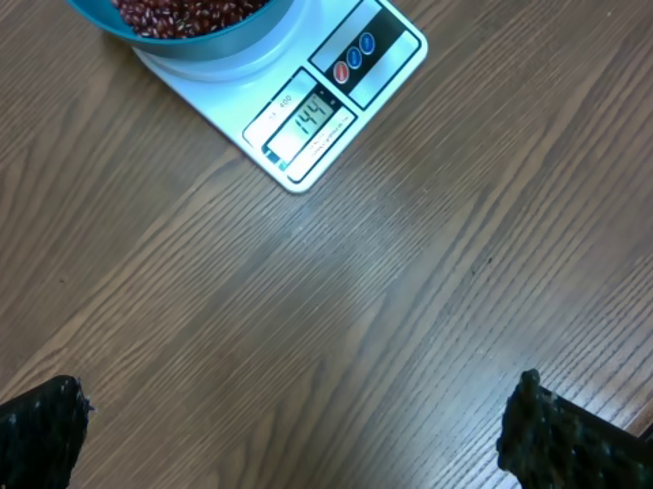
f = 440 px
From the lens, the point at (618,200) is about 341 mm away.
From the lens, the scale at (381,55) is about 326 mm away.
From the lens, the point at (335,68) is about 322 mm away.
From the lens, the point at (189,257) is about 333 mm away.
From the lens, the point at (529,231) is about 339 mm away.
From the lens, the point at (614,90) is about 345 mm away.
